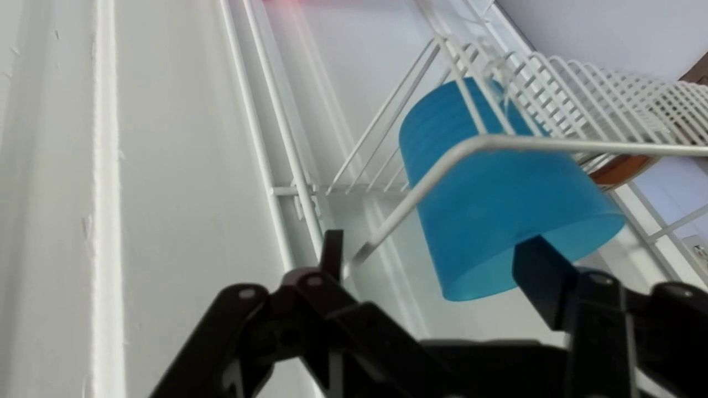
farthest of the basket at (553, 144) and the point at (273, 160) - The point at (273, 160)
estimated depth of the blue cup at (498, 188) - 149 millimeters
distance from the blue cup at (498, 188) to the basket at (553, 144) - 24 millimeters
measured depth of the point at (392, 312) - 226 millimeters
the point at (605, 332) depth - 90 millimeters
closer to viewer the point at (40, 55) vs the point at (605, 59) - The point at (40, 55)
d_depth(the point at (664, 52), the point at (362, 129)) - 532 millimeters
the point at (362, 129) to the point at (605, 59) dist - 918 millimeters
